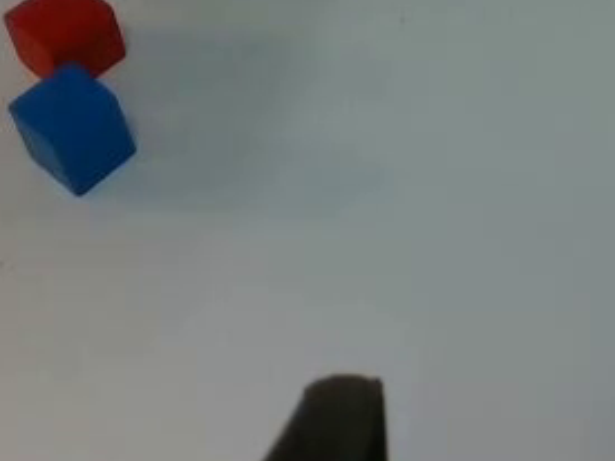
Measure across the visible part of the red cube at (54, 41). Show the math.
Physical size ≈ 3.8 cm
Opposite edges: (25, 62), (108, 5)
Size in the image = sqrt((108 - 25)^2 + (62 - 5)^2) = 101 px
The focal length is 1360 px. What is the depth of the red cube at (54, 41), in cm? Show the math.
Depth = focal length * physical size / size in the image = 1360 * 3.8 / 101 = 51.2 cm
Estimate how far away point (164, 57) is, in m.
0.530
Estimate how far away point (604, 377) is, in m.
0.432
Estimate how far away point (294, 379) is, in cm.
43.6
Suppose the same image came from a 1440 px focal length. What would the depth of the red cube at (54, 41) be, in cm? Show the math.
Depth = focal length * physical size / size in the image = 1440 * 3.8 / 101 = 54.2 cm
